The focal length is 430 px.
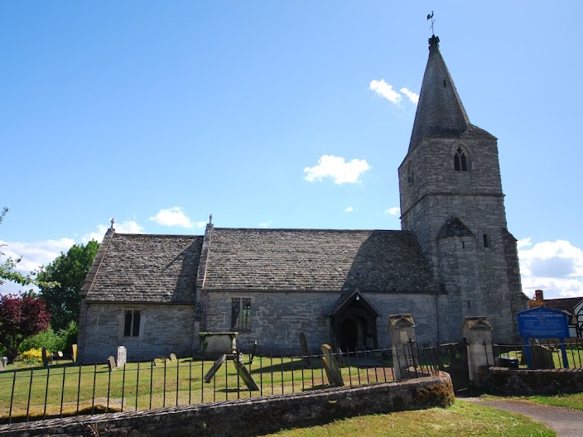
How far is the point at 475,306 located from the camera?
2506cm

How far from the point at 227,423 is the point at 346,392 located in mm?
2570

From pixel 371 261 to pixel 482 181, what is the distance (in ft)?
29.9

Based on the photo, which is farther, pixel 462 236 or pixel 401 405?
pixel 462 236

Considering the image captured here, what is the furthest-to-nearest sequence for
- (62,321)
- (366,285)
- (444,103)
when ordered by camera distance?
(62,321)
(444,103)
(366,285)

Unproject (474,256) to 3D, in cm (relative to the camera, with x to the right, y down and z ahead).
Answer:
(1098, 234, 2608)

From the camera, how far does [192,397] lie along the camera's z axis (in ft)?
33.8

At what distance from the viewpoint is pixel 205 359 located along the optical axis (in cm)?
2018

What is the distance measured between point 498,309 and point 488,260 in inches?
124

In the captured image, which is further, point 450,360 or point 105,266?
point 105,266

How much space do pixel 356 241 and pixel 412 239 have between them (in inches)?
154

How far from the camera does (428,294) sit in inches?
998

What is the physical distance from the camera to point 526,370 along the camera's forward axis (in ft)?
41.2

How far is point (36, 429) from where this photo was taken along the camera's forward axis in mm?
6866

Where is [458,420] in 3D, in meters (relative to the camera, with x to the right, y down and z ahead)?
(3.45, 4.18, 8.75)

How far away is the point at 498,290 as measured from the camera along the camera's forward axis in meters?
26.5

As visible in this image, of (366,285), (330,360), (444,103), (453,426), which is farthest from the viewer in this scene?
(444,103)

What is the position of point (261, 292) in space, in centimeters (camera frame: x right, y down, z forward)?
(-171, 430, 2456)

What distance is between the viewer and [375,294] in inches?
988

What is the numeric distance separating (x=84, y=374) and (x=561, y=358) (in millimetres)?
17227

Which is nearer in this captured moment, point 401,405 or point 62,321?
point 401,405

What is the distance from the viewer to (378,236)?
30.1 metres

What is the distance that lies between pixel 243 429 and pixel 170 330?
16.9 m
